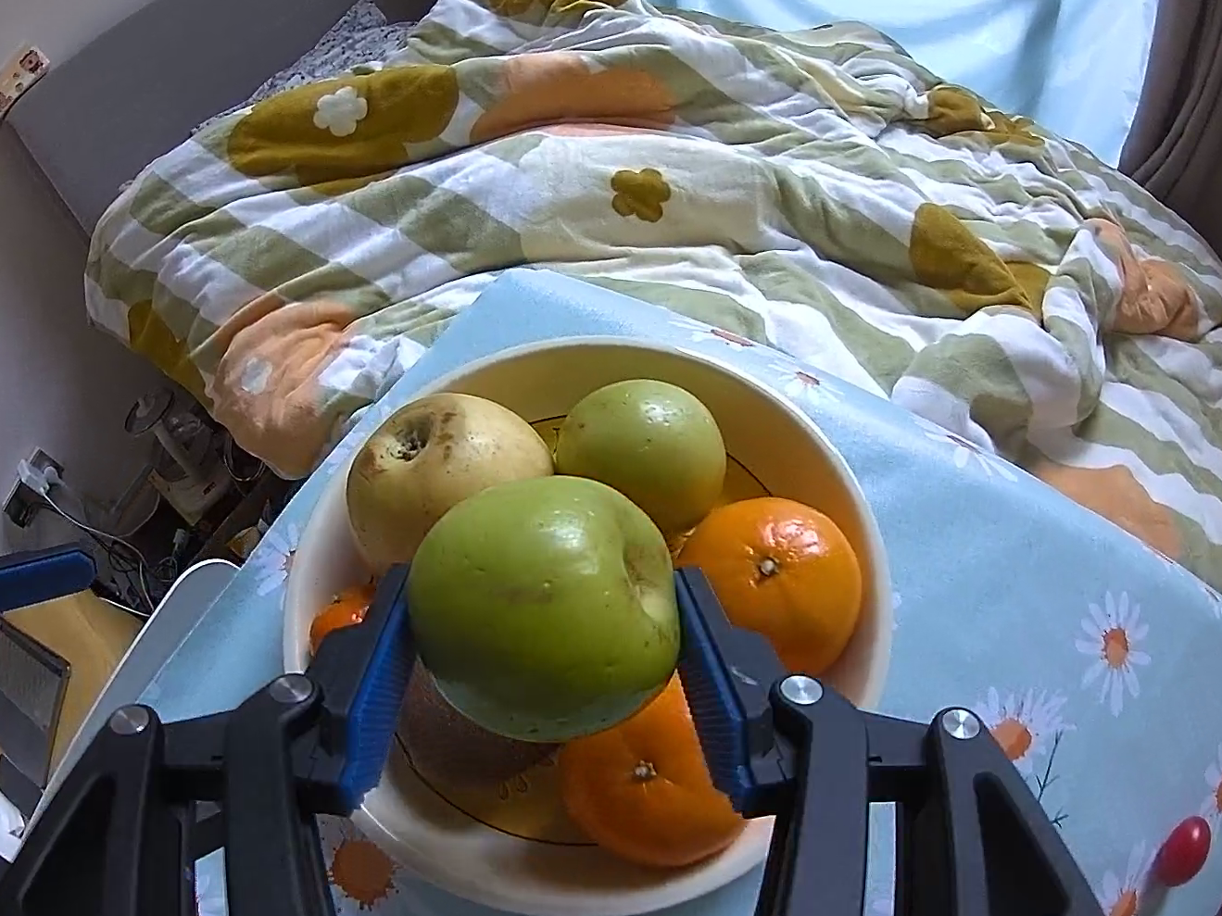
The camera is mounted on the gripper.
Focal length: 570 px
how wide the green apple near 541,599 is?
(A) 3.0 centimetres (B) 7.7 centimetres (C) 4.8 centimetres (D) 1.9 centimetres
C
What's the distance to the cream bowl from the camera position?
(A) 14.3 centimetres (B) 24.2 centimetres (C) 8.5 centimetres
A
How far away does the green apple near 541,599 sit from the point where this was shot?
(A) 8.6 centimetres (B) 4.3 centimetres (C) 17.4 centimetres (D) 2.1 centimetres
A
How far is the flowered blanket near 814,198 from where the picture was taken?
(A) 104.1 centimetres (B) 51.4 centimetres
B
